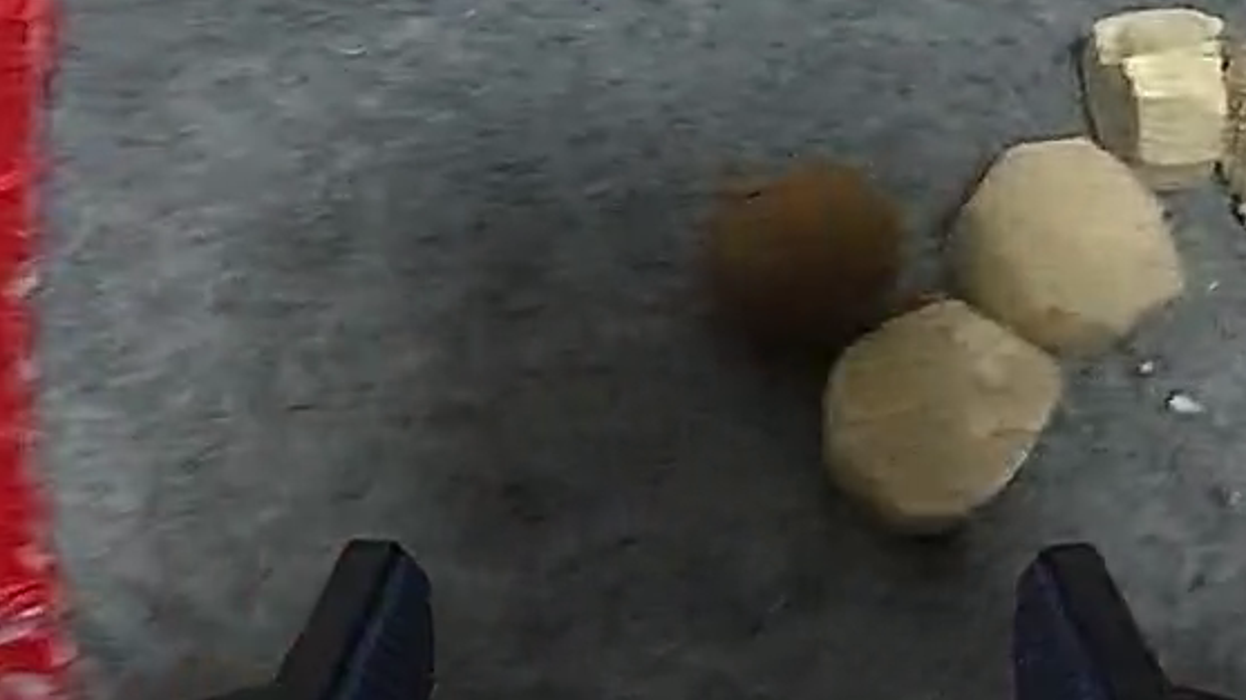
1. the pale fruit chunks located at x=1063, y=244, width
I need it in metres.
About 0.026 m across.
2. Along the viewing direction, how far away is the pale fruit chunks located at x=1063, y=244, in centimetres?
I'd say 15.9 cm.
